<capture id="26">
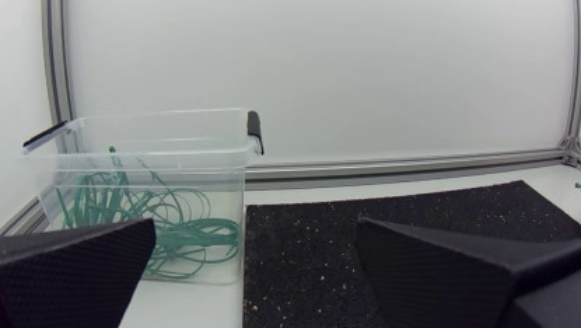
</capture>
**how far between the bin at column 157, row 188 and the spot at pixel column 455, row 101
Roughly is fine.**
Approx. 25 in

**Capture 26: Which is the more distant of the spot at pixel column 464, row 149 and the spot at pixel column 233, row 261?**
The spot at pixel column 464, row 149

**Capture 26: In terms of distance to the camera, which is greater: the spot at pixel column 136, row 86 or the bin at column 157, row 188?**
The spot at pixel column 136, row 86

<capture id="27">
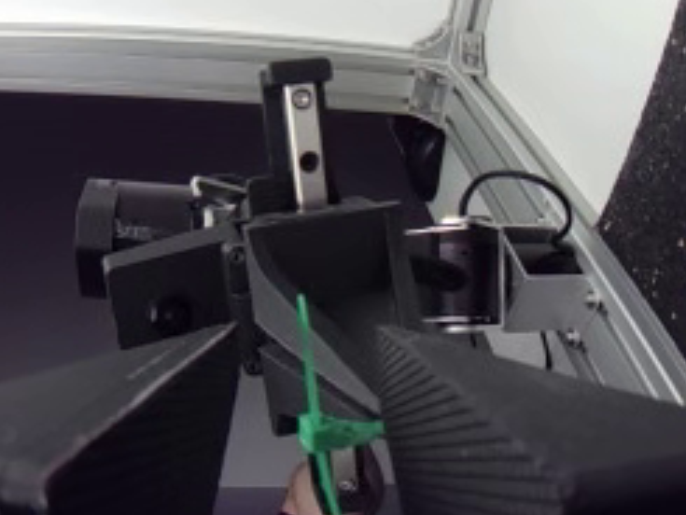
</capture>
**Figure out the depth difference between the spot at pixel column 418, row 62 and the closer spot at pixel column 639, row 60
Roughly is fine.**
Approx. 12 in

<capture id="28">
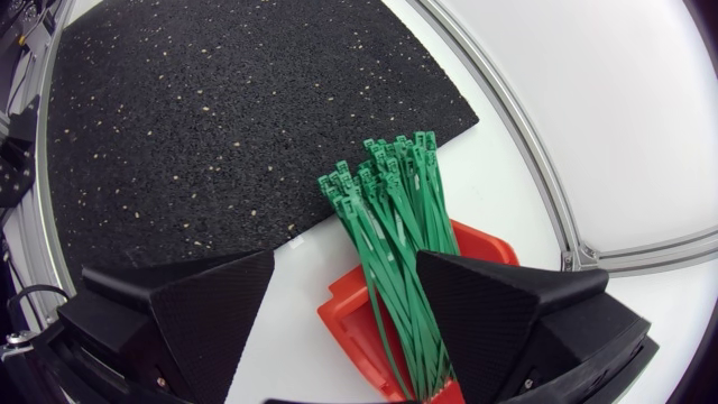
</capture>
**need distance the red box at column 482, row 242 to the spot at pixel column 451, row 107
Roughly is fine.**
Approx. 9 in

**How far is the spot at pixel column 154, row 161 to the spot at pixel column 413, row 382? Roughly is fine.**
Approx. 14 in

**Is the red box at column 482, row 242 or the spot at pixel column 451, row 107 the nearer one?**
The red box at column 482, row 242

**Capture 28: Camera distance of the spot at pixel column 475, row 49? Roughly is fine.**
Approx. 14 in

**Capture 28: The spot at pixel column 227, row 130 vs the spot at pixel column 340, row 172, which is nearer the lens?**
The spot at pixel column 340, row 172

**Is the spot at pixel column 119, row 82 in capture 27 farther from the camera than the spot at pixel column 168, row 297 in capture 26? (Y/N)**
Y

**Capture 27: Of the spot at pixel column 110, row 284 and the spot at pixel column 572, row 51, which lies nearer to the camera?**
The spot at pixel column 110, row 284

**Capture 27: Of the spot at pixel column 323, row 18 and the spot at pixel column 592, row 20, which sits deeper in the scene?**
The spot at pixel column 323, row 18

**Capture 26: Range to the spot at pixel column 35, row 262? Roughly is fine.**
Approx. 2 in

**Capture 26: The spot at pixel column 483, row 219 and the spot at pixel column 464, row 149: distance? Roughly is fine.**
Approx. 11 in

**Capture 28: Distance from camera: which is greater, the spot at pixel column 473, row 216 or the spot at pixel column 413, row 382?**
The spot at pixel column 473, row 216

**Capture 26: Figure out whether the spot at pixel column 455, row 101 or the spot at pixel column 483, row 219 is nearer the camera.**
The spot at pixel column 483, row 219

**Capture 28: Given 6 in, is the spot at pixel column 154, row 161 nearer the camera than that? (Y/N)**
N

